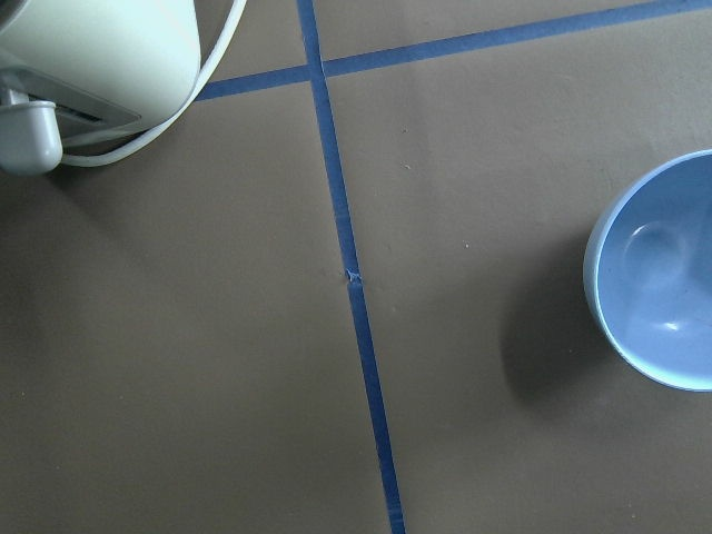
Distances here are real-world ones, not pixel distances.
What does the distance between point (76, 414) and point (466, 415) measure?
0.862 feet

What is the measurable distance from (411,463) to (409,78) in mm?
252

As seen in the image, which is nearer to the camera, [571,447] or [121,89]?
[121,89]

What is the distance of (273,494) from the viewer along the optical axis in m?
0.35

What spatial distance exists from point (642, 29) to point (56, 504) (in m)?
0.50

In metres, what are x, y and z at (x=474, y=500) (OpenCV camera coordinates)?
(0.080, 0.157, 0.352)

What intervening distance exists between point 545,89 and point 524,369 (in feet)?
0.59

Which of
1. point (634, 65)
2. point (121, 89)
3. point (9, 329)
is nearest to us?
point (121, 89)

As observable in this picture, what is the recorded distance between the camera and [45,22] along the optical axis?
168 millimetres

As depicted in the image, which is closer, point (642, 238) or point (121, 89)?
point (121, 89)

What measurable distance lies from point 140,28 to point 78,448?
278 mm

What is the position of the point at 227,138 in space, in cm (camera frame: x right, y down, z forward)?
(-8.2, -8.4, 32.9)

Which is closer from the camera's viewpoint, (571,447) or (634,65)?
(634,65)

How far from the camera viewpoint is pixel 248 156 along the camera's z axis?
330 mm

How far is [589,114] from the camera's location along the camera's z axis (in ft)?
1.07

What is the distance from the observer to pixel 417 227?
1.095 ft

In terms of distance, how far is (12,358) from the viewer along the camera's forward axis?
1.131 ft

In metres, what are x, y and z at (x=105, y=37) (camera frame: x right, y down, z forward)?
(-0.097, -0.090, 0.200)

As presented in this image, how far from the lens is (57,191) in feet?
1.09

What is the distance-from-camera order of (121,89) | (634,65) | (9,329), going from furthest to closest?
(9,329)
(634,65)
(121,89)

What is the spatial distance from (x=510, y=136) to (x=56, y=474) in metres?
0.38

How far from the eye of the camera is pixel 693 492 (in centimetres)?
34.9

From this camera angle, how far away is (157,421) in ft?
1.14
